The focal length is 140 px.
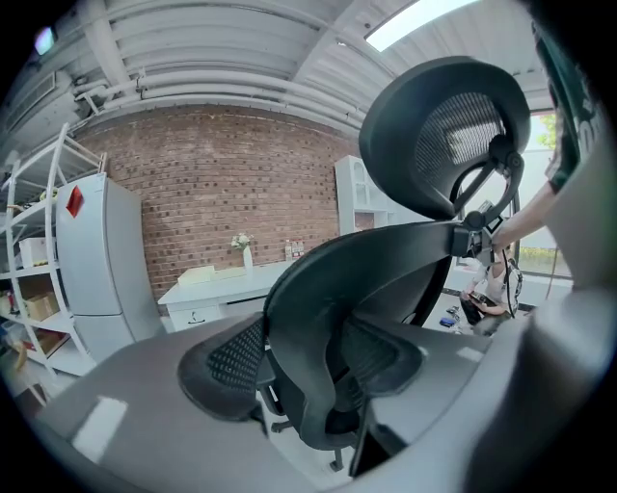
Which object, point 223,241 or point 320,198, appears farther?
point 320,198

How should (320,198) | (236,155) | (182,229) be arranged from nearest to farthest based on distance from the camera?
1. (182,229)
2. (236,155)
3. (320,198)

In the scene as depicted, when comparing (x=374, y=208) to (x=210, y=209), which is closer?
(x=210, y=209)

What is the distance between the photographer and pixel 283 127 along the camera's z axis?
150.1cm

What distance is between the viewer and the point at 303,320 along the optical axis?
8.5 centimetres

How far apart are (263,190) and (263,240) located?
0.533 m

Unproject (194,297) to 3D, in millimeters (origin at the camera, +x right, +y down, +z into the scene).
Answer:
(-691, 329, 732)

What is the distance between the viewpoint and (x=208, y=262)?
123.8 centimetres

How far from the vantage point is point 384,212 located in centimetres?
206.3

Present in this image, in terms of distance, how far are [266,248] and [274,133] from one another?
53.48 inches

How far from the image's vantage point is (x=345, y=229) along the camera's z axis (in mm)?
1823

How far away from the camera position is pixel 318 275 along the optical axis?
8.0cm

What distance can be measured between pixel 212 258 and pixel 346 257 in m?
1.507

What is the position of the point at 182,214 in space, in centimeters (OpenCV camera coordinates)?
(-115.4, -27.2, 109.7)

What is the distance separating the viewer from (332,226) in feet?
6.268

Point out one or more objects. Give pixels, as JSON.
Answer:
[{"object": "headrest", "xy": [439, 136]}]

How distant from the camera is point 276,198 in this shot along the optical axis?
1530mm

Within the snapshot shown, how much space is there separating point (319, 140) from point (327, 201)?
0.883 meters
